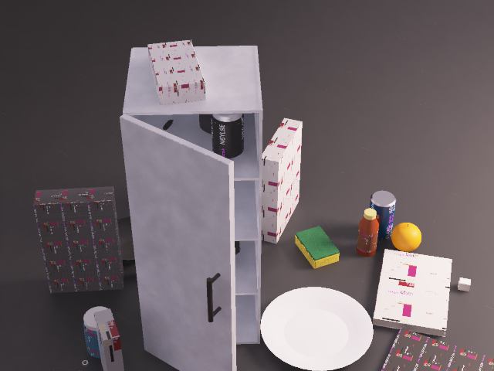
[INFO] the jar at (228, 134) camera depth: 178 cm
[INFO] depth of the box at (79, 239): 210 cm
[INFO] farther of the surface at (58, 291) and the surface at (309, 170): the surface at (309, 170)
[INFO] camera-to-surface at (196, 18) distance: 333 cm
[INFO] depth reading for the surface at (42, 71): 304 cm
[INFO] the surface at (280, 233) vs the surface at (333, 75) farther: the surface at (333, 75)
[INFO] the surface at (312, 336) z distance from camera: 209 cm
